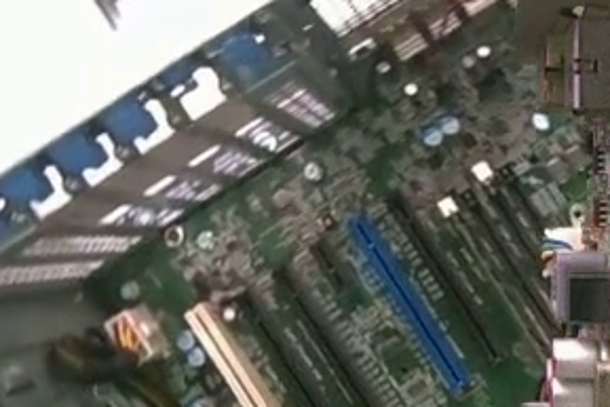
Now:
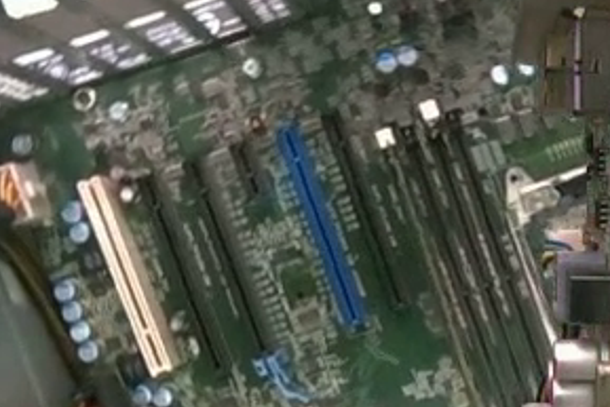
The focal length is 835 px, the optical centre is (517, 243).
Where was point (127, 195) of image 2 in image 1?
[230, 314]
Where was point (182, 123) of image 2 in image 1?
[263, 237]
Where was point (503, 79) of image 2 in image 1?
[545, 124]
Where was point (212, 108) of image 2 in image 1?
[286, 217]
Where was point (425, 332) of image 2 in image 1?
[527, 379]
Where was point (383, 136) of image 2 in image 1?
[445, 205]
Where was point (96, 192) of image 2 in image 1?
[202, 318]
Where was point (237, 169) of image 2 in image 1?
[320, 267]
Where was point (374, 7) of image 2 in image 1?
[410, 88]
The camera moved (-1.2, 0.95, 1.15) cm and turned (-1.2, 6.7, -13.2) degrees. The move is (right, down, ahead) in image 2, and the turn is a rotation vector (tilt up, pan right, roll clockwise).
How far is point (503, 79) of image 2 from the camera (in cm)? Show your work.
In image 1: (545, 124)
Lens distortion: small
With the camera's turn undone = (545, 124) rotated by (1.2, -6.7, 13.2) degrees = (477, 104)
Parallax in x = 477 - 503 = -26 px
Pixels from centre = 477 - 517 = -40 px
Depth = (focal length * move right - pixels from centre * move ahead) / parallax = (835 * (-1.2) - (-40) * 1.15) / (-26) = (-1002 - (-46)) / (-26) = -956 / (-26) = 36.8 cm
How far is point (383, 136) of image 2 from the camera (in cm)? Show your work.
In image 1: (445, 205)
Lens distortion: small
With the camera's turn undone = (445, 205) rotated by (1.2, -6.7, 13.2) degrees = (359, 160)
Parallax in x = 359 - 383 = -24 px
Pixels from centre = 359 - 517 = -158 px
Depth = (focal length * move right - pixels from centre * move ahead) / parallax = (835 * (-1.2) - (-158) * 1.15) / (-24) = (-1002 - (-181.7)) / (-24) = -820.3 / (-24) = 34.2 cm
